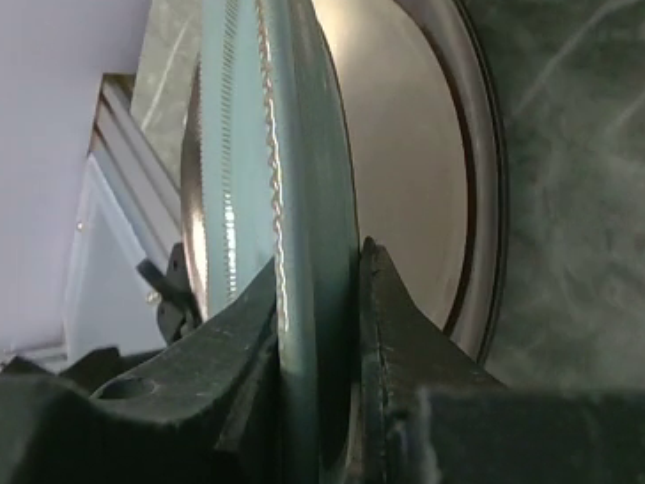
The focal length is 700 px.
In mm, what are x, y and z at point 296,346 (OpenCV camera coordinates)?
(-3, 14, 98)

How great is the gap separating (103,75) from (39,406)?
56.8 cm

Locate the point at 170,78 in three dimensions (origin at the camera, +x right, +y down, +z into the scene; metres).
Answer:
(-0.101, -0.109, 0.462)

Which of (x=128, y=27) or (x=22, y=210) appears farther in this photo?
(x=22, y=210)

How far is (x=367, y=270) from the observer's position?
0.123 metres

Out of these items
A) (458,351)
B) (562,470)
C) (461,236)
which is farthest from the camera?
(461,236)

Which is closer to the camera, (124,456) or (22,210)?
(124,456)

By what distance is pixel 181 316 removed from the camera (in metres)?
0.434

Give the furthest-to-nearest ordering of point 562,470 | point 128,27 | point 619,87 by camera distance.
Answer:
point 128,27, point 619,87, point 562,470

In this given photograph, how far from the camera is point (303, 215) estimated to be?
10.3 centimetres

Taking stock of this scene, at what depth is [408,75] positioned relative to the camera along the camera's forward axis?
26.5 cm

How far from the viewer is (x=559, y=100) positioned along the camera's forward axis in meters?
0.214

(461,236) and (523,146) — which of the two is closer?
(523,146)

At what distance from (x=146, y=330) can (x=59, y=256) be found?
185mm

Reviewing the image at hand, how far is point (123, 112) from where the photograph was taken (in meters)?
0.537

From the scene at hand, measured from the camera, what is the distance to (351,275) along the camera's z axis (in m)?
0.127

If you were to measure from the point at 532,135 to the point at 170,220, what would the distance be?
0.294 meters

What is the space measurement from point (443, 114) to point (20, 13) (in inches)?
14.90

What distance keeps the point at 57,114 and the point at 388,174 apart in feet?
1.236

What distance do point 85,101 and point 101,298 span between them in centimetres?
16.4

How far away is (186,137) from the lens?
1.198 feet

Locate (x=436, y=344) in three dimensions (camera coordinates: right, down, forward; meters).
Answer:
(0.015, 0.013, 0.091)

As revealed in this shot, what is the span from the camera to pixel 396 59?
264 millimetres
